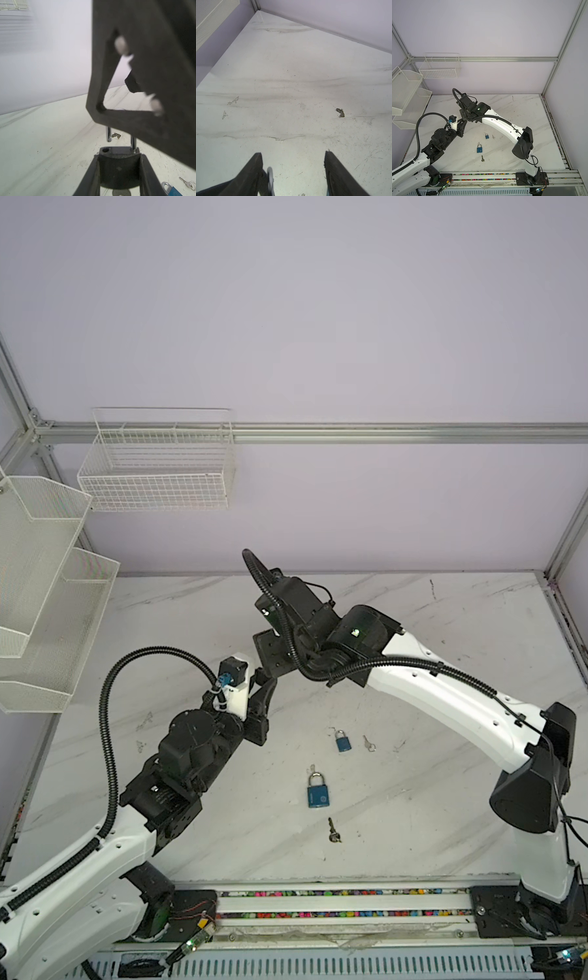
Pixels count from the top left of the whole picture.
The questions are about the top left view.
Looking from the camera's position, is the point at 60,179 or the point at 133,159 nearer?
the point at 133,159

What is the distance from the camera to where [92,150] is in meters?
0.352

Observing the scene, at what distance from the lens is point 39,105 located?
1.806 ft

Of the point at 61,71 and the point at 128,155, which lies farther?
the point at 61,71

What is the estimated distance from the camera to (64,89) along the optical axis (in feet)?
1.894

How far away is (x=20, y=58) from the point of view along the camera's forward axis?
0.476 m

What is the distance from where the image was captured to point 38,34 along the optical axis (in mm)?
448

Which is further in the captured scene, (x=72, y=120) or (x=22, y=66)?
(x=22, y=66)

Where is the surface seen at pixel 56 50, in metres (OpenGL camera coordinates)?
(-0.154, 0.174, -0.485)

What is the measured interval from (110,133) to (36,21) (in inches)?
18.69

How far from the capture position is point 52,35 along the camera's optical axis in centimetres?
45.8

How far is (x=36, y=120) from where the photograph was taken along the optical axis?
48.1 cm

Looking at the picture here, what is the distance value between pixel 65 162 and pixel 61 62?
1.161 feet

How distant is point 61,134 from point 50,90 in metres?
0.223

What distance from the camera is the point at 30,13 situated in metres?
0.416

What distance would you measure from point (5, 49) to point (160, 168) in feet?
1.965

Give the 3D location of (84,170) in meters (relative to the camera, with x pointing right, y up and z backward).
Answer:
(-0.032, -0.176, -0.312)

